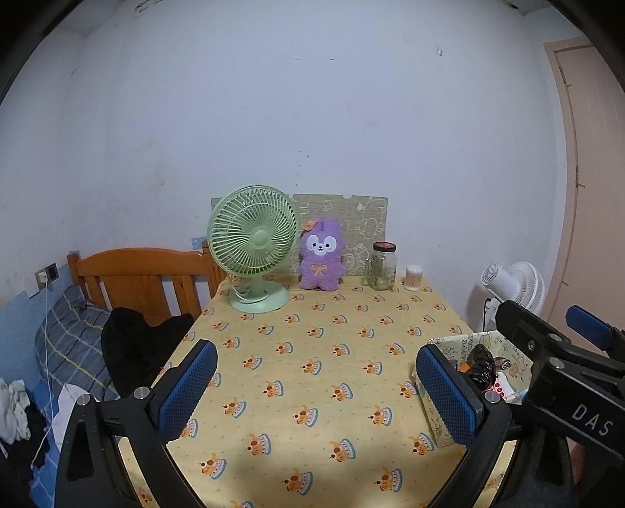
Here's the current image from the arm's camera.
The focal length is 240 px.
Q1. Guess how far point (206, 178) is from the lens.
A1. 70.3 cm

Q2. Guess how far point (456, 124) is from the lens.
A2. 63.6 cm

Q3. Guess how far point (182, 347) is from the lens.
A3. 46.0 cm

Q4. Guess how far point (174, 433) is from the lens.
A4. 6.2 cm

Q5. Guess how far point (271, 374) is from the lens.
A5. 41.2 cm

Q6. Guess how far point (264, 451) is from the lens.
A6. 26.1 cm

Q7. For this image, determine the depth of point (130, 322).
A7. 67.6 cm

